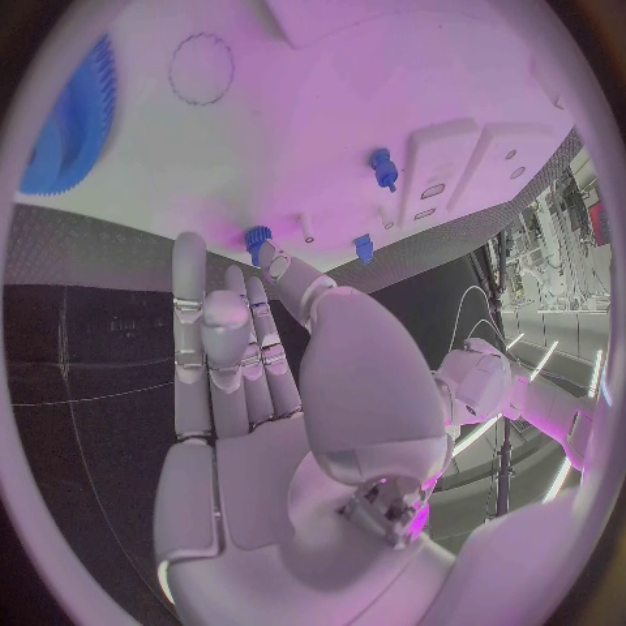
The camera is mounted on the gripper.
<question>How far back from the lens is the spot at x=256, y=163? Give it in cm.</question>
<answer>Roughly 7.7 centimeters from the viewpoint.</answer>
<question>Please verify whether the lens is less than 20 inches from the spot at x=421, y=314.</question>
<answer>no</answer>
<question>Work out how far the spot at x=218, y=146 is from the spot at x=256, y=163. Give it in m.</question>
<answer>I get 0.022 meters.</answer>
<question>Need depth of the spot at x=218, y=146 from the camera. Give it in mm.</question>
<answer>Approximately 61 millimeters.</answer>
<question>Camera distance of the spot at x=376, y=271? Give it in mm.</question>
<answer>The depth is 368 millimeters.</answer>
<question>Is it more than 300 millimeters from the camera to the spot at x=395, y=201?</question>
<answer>no</answer>
